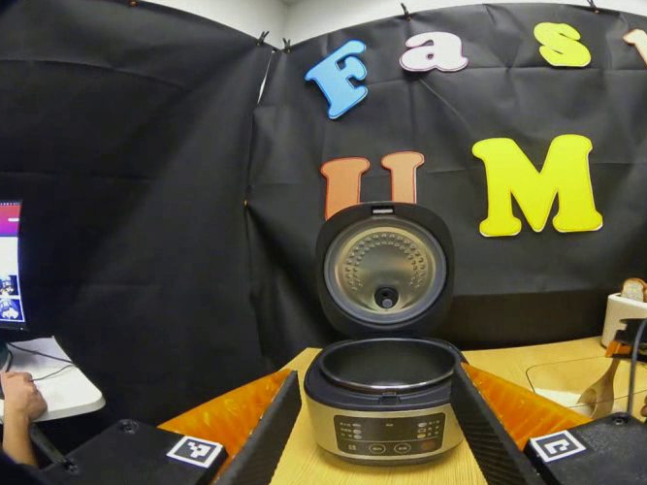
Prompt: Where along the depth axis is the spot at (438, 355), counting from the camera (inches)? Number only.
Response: 14.6

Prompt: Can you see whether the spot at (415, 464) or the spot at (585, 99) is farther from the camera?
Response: spot at (585, 99)

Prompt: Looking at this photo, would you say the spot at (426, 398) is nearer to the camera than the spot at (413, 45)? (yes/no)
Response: yes

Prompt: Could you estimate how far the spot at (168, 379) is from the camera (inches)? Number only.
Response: 29.5

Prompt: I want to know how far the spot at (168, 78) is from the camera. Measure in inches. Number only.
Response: 31.3

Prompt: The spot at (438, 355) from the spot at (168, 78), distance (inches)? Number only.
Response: 44.8

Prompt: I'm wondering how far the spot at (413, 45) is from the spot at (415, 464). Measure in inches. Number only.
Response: 48.5

